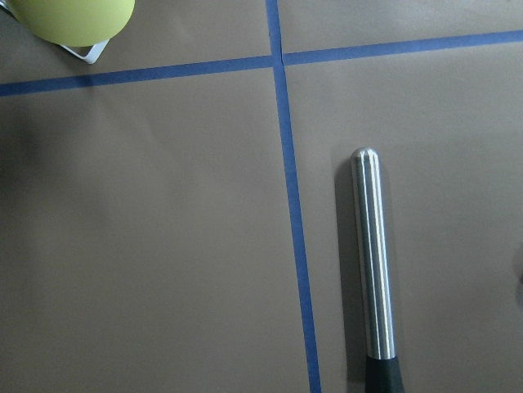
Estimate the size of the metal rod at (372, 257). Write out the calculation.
Actual size ≈ 17.4 cm
Edge pixels: (364, 148), (381, 359)
Size in pixels = √((381 - 364)² + (359 - 148)²) = 212 px
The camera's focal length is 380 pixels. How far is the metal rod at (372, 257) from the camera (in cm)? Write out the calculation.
Depth = focal length × actual size / size in pixels = 380 × 17.4 / 212 = 31.2 cm
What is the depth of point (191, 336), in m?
0.325
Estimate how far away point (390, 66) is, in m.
0.324
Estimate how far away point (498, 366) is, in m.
0.341
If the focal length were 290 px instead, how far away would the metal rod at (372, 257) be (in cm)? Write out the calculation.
Depth = focal length × actual size / size in pixels = 290 × 17.4 / 212 = 23.8 cm
